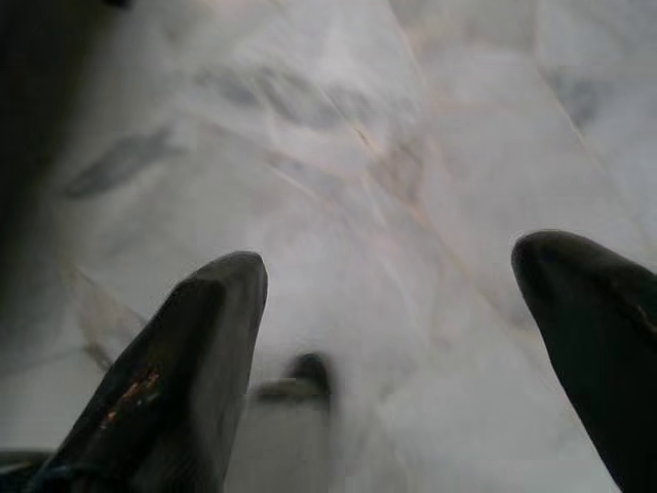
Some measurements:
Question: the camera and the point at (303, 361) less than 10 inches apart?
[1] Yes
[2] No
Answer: [2]

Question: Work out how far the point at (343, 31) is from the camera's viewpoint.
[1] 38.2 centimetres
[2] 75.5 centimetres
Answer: [2]

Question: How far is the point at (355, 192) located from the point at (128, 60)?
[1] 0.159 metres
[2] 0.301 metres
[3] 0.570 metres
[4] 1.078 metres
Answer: [3]

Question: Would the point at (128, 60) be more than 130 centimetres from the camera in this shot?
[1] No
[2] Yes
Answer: [1]

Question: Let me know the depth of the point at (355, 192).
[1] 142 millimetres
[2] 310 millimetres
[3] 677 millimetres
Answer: [3]

